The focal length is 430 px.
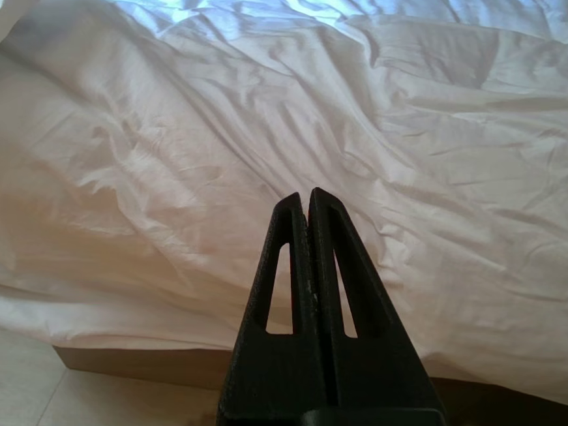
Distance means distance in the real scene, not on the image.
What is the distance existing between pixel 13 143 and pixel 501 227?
1.531ft

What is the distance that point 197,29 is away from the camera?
23.89 inches

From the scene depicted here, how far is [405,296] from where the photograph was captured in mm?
385

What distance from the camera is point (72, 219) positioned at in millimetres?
426

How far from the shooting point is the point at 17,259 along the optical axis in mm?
450

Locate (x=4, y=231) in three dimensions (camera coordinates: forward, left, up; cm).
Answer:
(43.6, 29.4, -1.9)

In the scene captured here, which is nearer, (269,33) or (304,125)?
(304,125)

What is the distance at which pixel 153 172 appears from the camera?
0.403 m

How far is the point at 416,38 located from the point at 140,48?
358 millimetres

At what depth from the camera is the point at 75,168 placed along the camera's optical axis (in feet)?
1.356

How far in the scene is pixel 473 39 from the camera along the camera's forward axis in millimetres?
612

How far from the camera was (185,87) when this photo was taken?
44.6cm

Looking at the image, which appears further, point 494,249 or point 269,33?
point 269,33

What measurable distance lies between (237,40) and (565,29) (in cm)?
50.0

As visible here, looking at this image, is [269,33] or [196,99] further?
[269,33]

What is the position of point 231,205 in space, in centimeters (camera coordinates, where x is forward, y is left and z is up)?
(38.3, 4.8, 0.7)

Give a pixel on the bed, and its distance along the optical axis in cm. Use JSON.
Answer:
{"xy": [143, 366], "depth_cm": 76.1}

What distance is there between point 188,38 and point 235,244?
1.093 ft
